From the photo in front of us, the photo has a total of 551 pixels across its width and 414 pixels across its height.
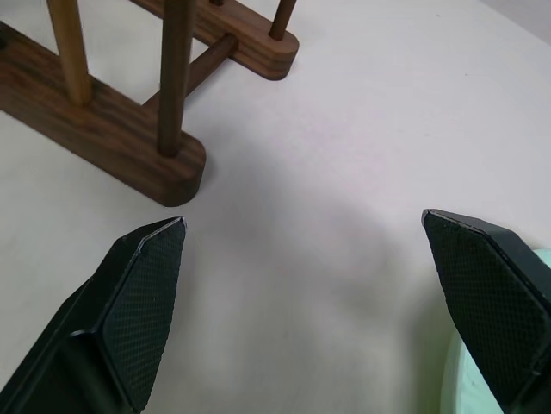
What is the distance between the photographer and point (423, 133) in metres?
0.210

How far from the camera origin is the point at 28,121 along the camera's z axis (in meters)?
0.131

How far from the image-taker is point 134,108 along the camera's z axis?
0.134 meters

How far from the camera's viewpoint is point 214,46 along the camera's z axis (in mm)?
177

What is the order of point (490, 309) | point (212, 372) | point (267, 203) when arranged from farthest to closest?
point (267, 203) → point (212, 372) → point (490, 309)

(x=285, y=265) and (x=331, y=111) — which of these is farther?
(x=331, y=111)

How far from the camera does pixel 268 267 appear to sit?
13.4 cm

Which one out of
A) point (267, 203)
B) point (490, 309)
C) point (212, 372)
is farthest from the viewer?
point (267, 203)

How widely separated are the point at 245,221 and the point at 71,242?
0.208 ft

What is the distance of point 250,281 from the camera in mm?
128

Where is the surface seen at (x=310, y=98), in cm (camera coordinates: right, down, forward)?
(2.2, -6.2, 19.5)

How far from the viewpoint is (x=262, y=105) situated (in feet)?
0.590

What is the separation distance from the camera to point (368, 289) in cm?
14.2

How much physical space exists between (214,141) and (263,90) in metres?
0.051

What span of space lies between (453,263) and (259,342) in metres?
0.068

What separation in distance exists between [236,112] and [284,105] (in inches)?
1.16

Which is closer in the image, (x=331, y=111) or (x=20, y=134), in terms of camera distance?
(x=20, y=134)

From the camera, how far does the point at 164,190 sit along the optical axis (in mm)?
127

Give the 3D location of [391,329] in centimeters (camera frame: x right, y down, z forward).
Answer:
(4.8, 4.9, 13.6)

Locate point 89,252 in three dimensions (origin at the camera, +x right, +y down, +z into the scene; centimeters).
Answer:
(-6.2, 1.6, 11.6)

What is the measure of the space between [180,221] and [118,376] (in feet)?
0.149

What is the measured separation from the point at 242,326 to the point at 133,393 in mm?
57

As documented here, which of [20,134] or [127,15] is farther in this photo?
[127,15]
